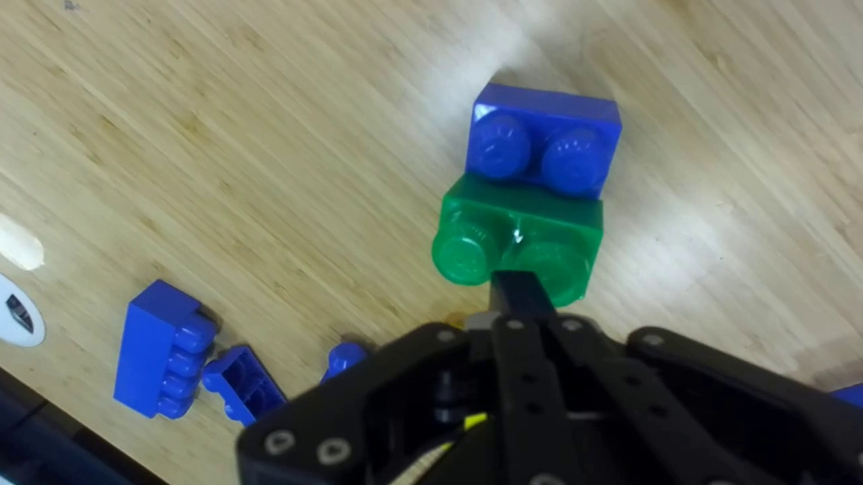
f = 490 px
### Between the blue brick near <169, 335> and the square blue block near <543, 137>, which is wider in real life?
the blue brick

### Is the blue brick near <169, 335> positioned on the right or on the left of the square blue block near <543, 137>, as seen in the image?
left

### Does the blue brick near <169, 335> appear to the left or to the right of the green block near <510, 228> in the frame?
left

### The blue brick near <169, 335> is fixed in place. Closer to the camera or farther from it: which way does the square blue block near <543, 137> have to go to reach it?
farther

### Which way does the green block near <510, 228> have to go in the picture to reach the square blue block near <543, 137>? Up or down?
up

